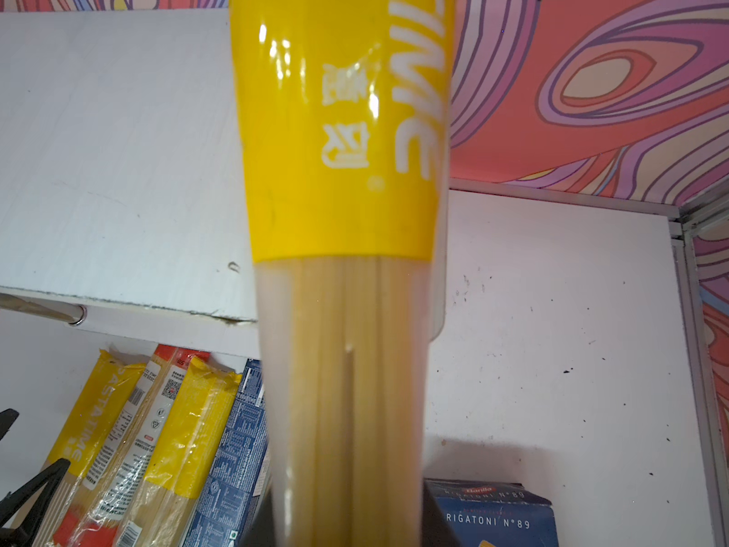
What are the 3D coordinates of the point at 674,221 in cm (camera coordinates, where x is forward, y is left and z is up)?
(54.8, -51.2, 8.2)

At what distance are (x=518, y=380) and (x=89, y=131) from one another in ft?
1.72

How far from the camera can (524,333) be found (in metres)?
0.47

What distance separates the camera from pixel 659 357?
1.502ft

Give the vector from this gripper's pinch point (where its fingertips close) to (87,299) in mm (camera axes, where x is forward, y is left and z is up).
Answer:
(46, 127, 38)

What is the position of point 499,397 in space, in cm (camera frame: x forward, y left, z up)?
(44.6, -18.7, -16.4)

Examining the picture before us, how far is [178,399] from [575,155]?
27.03 inches

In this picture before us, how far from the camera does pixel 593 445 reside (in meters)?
0.42

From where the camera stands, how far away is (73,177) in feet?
0.54

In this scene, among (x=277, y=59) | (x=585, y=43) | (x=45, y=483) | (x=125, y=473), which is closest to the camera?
(x=277, y=59)

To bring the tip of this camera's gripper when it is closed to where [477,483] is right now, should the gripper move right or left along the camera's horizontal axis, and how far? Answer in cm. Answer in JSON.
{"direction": "right", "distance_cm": 14.9}

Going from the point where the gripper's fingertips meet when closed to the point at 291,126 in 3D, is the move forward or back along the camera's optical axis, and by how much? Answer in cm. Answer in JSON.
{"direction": "back", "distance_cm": 4.2}

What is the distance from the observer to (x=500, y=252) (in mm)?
516

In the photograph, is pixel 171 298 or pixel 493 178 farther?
pixel 493 178

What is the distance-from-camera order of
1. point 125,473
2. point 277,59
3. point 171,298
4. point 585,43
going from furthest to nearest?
1. point 125,473
2. point 585,43
3. point 171,298
4. point 277,59

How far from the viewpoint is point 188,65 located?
0.617 ft

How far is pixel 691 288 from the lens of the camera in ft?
1.69

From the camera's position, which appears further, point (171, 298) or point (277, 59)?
point (171, 298)

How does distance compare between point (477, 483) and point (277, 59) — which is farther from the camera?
point (477, 483)

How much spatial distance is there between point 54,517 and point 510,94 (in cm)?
81.9

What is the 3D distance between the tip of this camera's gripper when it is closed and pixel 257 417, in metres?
0.37

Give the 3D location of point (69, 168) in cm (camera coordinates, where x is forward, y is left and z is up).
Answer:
(16.5, 17.2, 5.7)

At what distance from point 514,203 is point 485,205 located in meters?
0.05

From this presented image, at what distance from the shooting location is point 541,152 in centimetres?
50.1

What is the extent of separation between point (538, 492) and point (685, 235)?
0.46 meters

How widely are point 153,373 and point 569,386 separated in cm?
60.2

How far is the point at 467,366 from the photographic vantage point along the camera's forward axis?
0.46 metres
